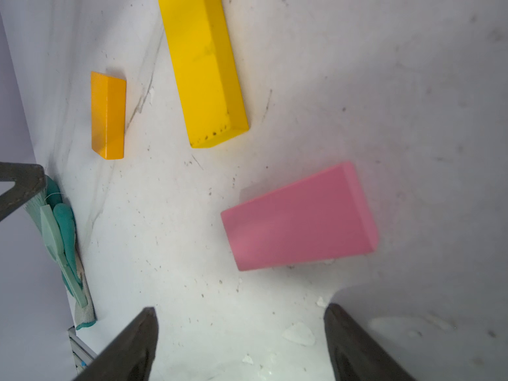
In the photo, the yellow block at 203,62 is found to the left of the gripper.
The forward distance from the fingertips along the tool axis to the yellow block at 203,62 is 5.5 cm.
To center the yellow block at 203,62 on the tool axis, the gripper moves 1.8 cm to the left and 9.2 cm up.
